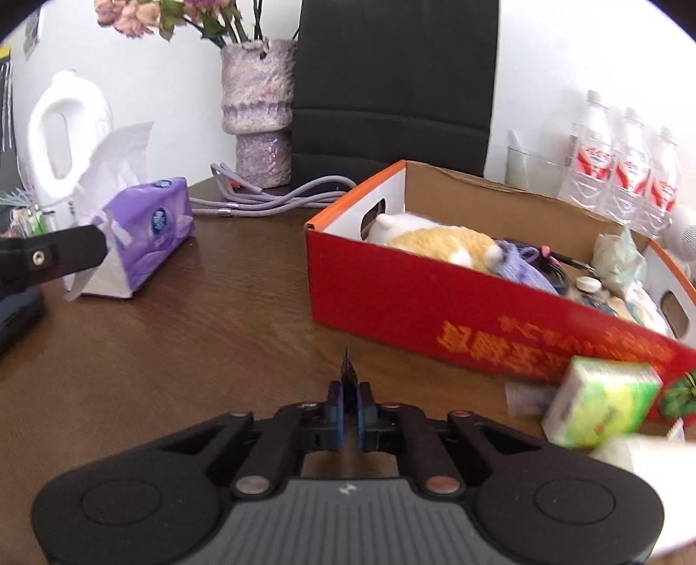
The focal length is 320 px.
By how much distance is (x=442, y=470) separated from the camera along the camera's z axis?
0.060m

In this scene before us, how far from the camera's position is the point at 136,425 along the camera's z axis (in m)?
0.150

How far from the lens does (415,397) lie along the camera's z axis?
0.178m

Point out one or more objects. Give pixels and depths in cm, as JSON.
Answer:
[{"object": "wooden table", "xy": [196, 330], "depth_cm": 21.5}, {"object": "red cardboard box", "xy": [434, 304], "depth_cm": 17.3}, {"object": "green packet", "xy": [605, 399], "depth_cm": 12.4}, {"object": "plush toy", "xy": [434, 241], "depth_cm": 17.8}]

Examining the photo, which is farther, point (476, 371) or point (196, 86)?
point (196, 86)

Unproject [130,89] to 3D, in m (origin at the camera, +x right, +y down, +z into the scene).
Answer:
(-0.557, -0.571, 0.528)

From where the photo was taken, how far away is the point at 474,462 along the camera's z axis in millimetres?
67

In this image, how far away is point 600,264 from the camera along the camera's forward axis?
27.0 centimetres

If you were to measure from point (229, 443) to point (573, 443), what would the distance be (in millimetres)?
175

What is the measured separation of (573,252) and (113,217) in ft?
1.525

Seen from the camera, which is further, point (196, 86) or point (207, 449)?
point (196, 86)

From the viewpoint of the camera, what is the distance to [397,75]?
0.295 metres

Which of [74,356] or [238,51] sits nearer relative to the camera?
[74,356]

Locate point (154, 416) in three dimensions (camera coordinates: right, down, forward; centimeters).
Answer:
(-11.3, 6.0, 15.7)

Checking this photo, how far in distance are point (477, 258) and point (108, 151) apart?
1.032 ft

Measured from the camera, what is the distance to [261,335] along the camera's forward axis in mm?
214

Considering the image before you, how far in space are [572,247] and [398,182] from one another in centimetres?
21.6

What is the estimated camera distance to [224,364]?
192mm
